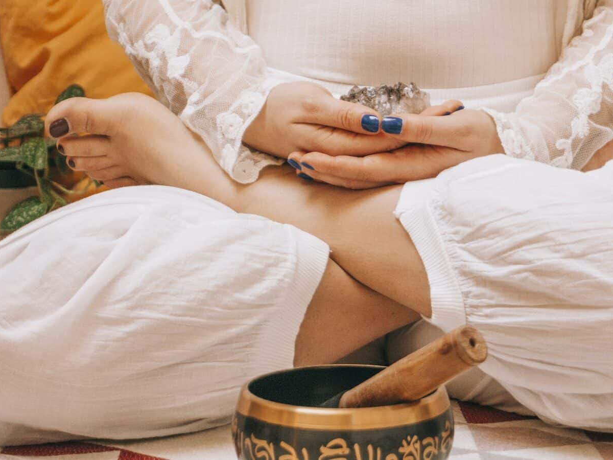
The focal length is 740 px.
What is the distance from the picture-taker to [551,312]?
2.04ft

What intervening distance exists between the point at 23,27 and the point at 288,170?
89 centimetres

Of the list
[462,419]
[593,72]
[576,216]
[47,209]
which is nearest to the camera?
[576,216]

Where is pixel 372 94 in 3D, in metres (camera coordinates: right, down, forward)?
(0.07, -0.14, 0.79)

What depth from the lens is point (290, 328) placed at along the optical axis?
694mm

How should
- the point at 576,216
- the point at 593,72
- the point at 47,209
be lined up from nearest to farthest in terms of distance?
the point at 576,216
the point at 593,72
the point at 47,209

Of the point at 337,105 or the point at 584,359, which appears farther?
the point at 337,105

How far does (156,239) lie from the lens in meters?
0.66

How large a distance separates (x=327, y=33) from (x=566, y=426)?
1.73 ft

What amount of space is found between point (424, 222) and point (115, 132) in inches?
15.8

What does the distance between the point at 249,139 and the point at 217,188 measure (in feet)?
0.22

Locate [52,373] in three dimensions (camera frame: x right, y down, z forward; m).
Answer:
(-0.21, 0.12, 0.63)

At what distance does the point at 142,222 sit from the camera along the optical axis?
663mm

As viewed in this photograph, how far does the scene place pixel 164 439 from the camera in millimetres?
681

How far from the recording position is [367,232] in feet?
2.39

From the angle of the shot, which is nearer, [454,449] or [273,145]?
[454,449]

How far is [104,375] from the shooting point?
0.63m

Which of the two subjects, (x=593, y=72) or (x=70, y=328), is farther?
(x=593, y=72)

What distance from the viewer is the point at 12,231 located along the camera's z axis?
1343mm

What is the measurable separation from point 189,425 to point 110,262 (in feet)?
0.55

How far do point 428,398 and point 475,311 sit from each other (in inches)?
10.8

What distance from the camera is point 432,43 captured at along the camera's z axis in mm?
904

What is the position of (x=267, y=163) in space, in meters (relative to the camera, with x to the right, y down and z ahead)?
(-0.04, -0.07, 0.84)
